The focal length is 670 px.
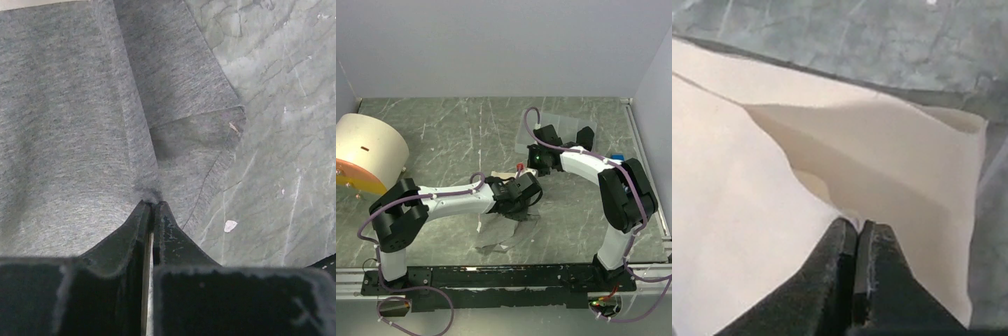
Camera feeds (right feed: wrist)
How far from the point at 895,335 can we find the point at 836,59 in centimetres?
13.8

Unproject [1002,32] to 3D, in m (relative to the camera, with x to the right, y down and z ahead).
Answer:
(0.037, -0.031, 0.148)

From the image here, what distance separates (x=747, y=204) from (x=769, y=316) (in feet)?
0.344

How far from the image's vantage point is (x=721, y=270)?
0.693 feet

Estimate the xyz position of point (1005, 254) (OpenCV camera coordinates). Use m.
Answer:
(0.043, 0.022, 0.170)

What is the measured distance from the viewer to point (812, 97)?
17.4 centimetres

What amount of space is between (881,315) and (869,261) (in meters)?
0.026

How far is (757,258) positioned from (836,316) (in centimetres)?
11.0

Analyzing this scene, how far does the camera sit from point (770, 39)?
0.571 feet

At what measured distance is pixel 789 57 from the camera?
0.174 m

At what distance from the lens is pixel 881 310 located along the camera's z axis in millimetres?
93

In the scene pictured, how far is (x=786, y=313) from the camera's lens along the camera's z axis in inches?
3.68

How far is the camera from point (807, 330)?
8.7cm

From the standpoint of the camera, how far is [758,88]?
180mm

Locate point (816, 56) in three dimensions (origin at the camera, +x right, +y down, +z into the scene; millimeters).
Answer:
(-6, -29, 170)

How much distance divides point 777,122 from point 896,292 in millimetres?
91

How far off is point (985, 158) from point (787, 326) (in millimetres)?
88

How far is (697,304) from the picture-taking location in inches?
8.78
